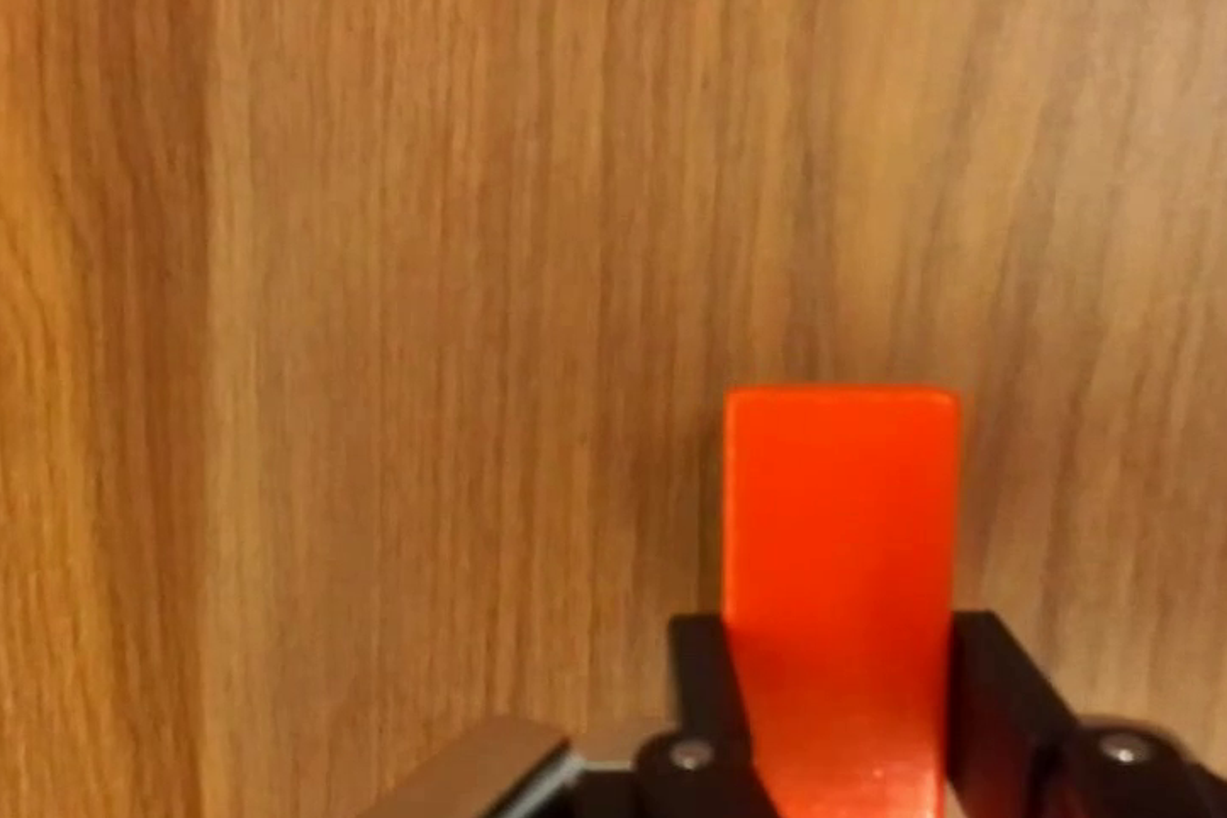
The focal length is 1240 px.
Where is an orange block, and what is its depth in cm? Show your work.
Position in the image: (840, 452)
Opposite edges: (722, 611), (949, 616)
Span in the image = √((949 - 722)² + (616 - 611)²) = 227 px
Real span ≈ 3.0 cm
Distance = focal length · real span / span in the image = 1240 · 3.0 / 227 = 16.4 cm
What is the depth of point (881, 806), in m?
0.17
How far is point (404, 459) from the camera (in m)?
0.24
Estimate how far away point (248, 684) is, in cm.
25.4
